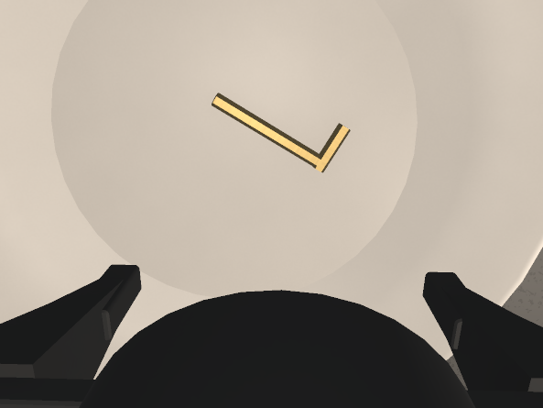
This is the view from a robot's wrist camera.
Pixel (306, 140) sits 17 cm from the camera.
In camera coordinates, pixel (325, 9) has a depth of 16 cm.
The distance between the lens and the plate @ (233, 201) is 18 cm.
The z-distance from the camera to the hex key @ (283, 137) is 17 cm.
